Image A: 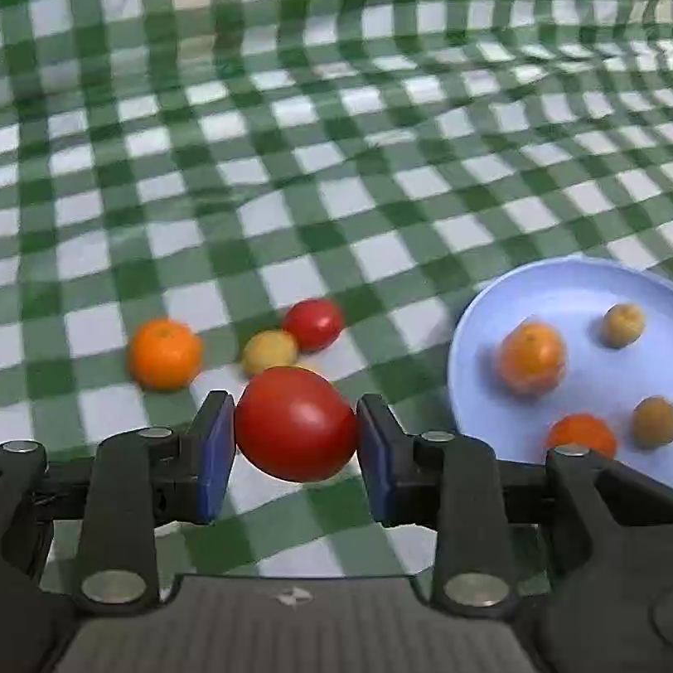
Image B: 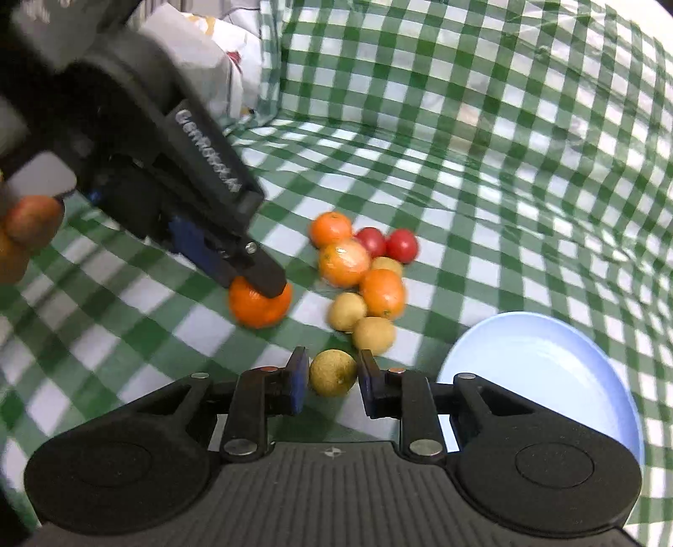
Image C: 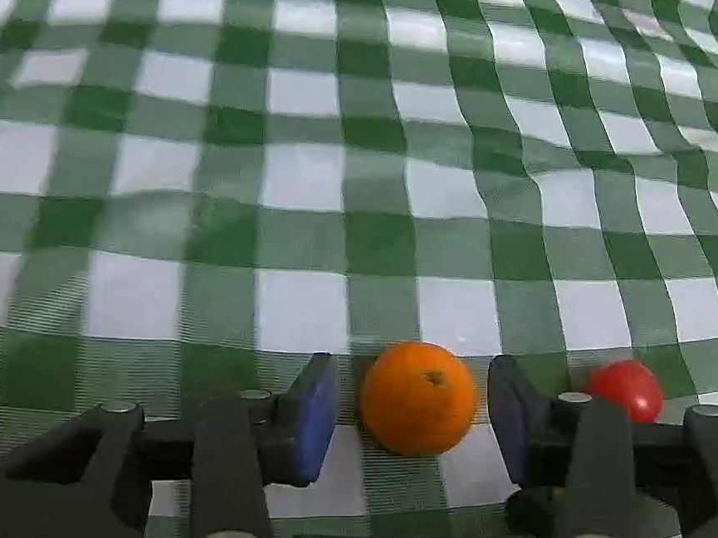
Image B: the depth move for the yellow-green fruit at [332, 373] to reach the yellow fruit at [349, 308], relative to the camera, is farther
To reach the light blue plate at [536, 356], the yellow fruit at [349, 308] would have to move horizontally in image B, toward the right.
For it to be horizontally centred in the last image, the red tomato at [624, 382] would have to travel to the left.
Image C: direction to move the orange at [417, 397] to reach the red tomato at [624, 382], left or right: right
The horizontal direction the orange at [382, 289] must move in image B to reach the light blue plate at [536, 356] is right.
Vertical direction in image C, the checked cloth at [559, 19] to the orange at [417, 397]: down.
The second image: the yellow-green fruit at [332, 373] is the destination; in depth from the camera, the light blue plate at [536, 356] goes closer
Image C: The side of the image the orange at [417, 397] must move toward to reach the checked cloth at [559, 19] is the right.
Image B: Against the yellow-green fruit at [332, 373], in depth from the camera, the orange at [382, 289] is farther.
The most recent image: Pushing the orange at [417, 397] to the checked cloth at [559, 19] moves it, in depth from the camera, farther
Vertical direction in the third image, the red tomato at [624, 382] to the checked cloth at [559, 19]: up.
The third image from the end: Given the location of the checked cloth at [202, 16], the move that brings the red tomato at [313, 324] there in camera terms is 3.7 inches to the left, 9.9 inches up and 7.1 inches forward.
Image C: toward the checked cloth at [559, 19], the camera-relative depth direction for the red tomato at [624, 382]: farther
